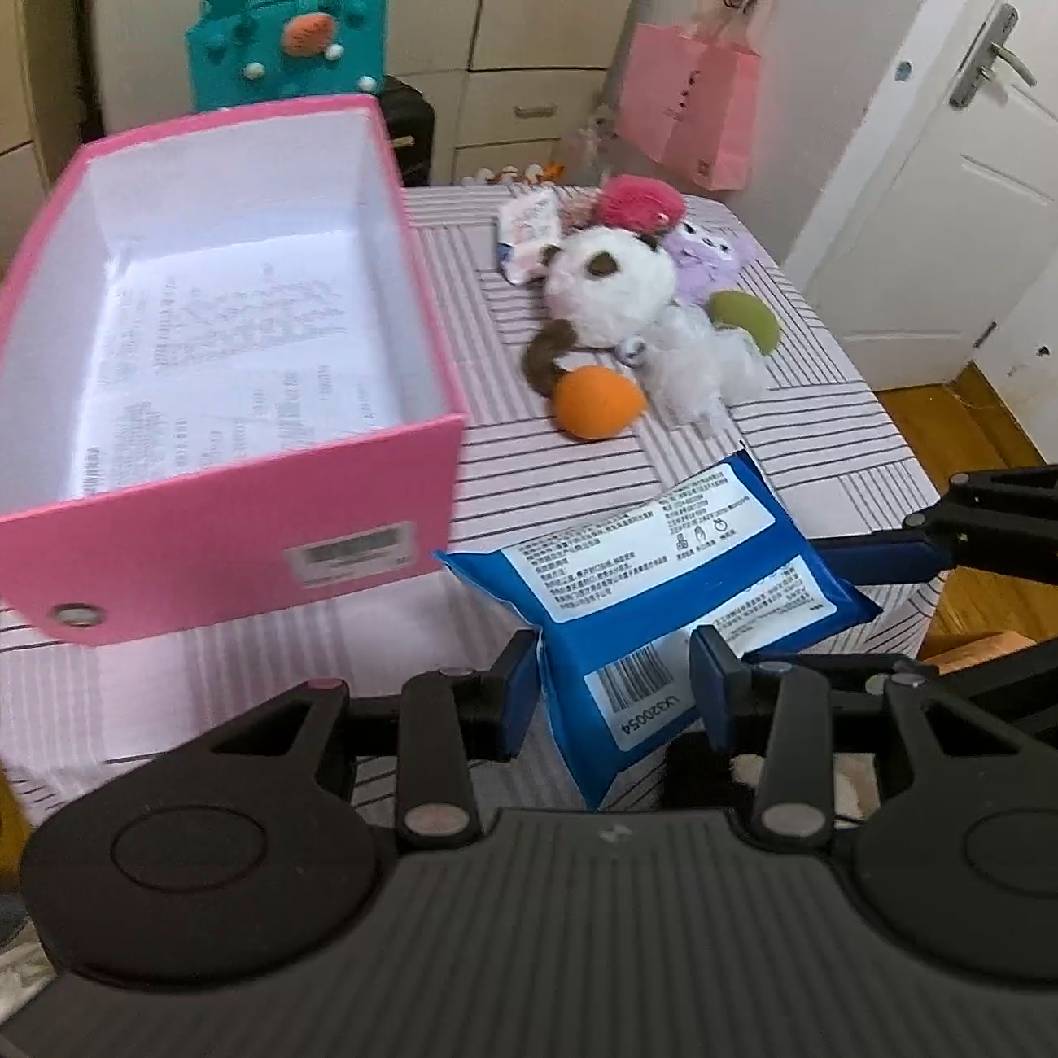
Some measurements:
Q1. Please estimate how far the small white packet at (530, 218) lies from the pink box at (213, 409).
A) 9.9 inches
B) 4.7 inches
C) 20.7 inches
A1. A)

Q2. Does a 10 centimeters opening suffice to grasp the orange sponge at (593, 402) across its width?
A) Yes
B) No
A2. A)

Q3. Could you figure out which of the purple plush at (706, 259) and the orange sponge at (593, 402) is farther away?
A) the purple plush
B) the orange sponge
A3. A)

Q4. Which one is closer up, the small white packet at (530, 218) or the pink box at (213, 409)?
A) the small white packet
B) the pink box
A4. B)

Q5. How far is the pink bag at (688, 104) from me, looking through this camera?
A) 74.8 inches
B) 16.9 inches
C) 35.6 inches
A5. C)

